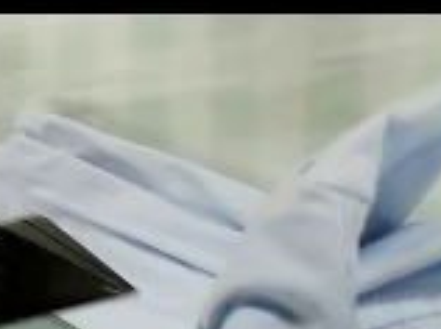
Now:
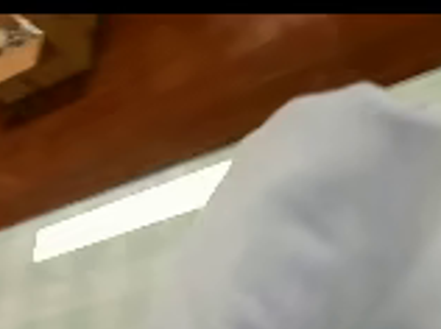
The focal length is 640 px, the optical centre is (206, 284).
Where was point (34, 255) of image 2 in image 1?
out of view
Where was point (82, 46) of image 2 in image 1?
out of view
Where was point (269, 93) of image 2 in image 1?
out of view
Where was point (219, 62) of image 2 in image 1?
out of view
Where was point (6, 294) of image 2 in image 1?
out of view
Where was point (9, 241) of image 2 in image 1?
out of view
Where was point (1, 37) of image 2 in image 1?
out of view
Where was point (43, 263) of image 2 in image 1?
out of view
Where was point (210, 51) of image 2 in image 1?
out of view
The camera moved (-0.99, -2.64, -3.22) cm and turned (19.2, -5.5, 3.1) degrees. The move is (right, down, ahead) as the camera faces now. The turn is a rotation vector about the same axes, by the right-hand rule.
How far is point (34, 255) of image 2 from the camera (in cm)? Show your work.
Match in image 1: out of view, so can't triangulate
Depth by eye ≈ 76.7 cm
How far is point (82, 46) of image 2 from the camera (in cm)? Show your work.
Match in image 1: out of view, so can't triangulate
Depth by eye ≈ 195.4 cm
